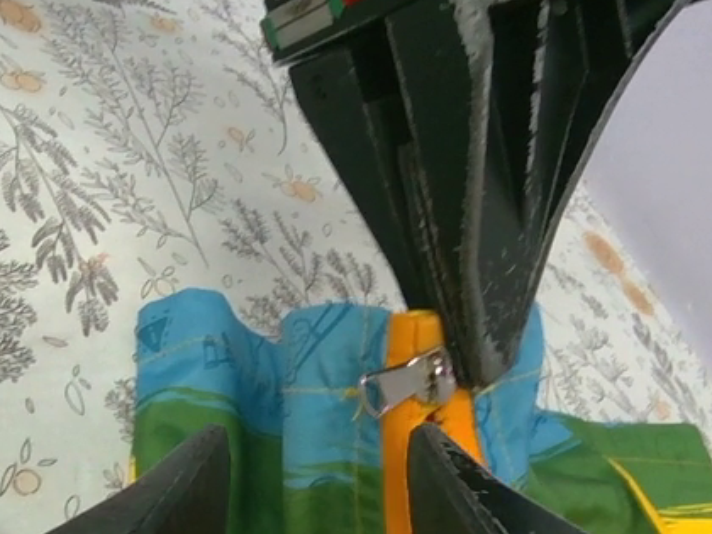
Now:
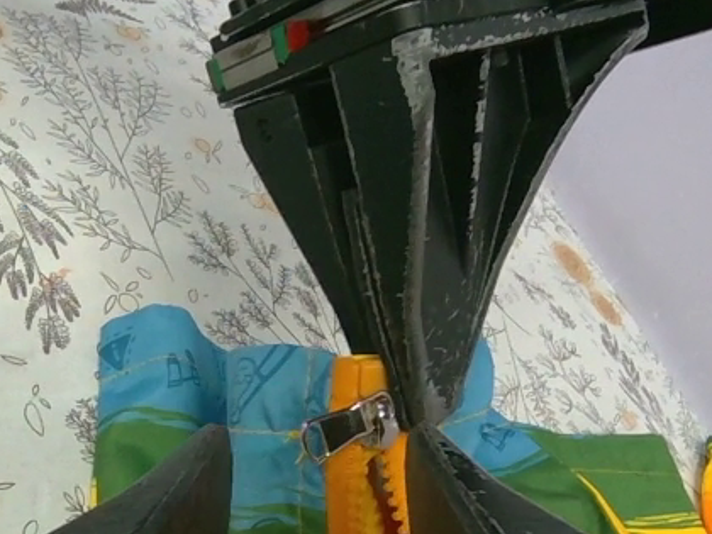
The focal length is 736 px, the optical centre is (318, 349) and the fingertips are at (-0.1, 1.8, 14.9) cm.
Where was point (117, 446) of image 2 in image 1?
[156, 425]
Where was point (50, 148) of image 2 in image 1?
[87, 137]
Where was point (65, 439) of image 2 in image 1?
[104, 419]
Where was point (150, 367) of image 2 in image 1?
[186, 348]
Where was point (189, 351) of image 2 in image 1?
[224, 334]
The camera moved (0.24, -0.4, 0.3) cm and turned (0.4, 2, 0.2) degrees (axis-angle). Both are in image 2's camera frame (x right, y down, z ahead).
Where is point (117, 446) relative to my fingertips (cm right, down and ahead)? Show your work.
In image 1: (156, 425)
Lens distortion: small
Corrected for the turn = (156, 425) rotated by (-0.4, -2, -0.2) degrees = (129, 431)
Shift in y = 431 - 446 = -15 px
Pixels from centre = 431 - 349 = 82 px
Depth = (focal length × move down - pixels from centre × move ahead) / shift = (736 × (-0.4) - 82 × 0.3) / (-15) = (-294.4 - 24.6) / (-15) = -319 / (-15) = 21.3 cm
Right of the camera = (x - centre x) × depth / focal length = (117 - 318) × 21.3 / 736 = -5.8 cm
Down from the camera = (y - centre y) × depth / focal length = (446 - 349) × 21.3 / 736 = 2.8 cm
Offset = (right, down, depth) - fingertips = (-5.8, 2.8, 21.3) - (-0.1, 1.8, 14.9) = (-5.7, 1.0, 6.4) cm
Between the fingers? no
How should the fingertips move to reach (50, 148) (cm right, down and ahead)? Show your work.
In image 1: (87, 137)
Lens distortion: small
Corrected for the turn = (87, 137) rotated by (-0.4, -2, -0.2) degrees = (58, 141)
Shift in x = 58 - 50 = 8 px, too small to triangulate
Depth ≈ 28.8 cm
Right of the camera = (x - centre x) × depth / focal length = (50 - 318) × 28.8 / 736 = -10.5 cm
Down from the camera = (y - centre y) × depth / focal length = (148 - 349) × 28.8 / 736 = -7.9 cm
Offset = (right, down, depth) - fingertips = (-10.5, -7.9, 28.8) - (-0.1, 1.8, 14.9) = (-10.4, -9.7, 13.9) cm
Between the fingers? no
